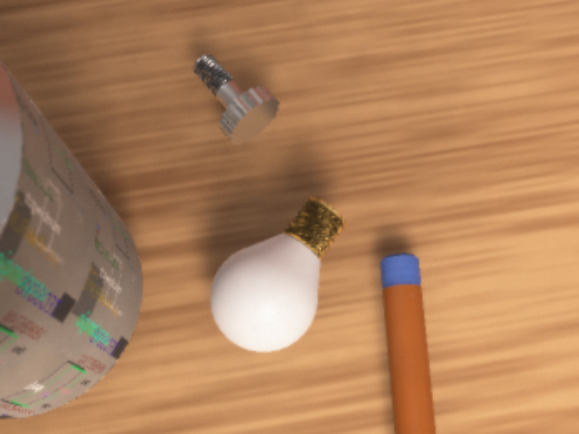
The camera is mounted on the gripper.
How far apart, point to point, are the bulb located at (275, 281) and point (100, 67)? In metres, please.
0.104 m
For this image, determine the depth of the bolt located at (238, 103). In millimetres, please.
258 mm
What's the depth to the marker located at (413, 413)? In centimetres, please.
23.3 cm
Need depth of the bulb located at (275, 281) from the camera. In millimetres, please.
229 mm
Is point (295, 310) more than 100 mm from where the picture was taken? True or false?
true
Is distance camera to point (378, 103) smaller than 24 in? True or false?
true
